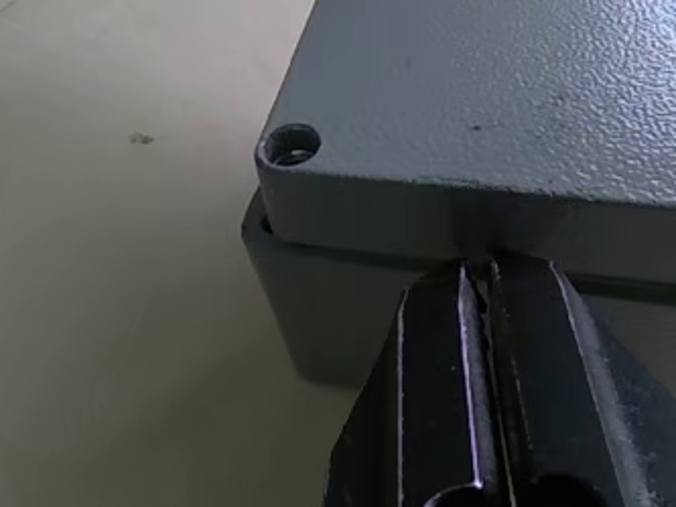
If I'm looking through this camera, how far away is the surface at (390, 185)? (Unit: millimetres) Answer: 92 mm
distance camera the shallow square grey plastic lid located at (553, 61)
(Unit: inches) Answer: 4.0 in
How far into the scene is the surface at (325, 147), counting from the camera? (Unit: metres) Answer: 0.095 m
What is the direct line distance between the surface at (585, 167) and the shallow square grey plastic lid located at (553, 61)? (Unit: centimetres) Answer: 2.0 cm
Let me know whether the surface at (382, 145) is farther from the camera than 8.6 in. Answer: nope
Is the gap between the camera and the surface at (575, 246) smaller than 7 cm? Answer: nope
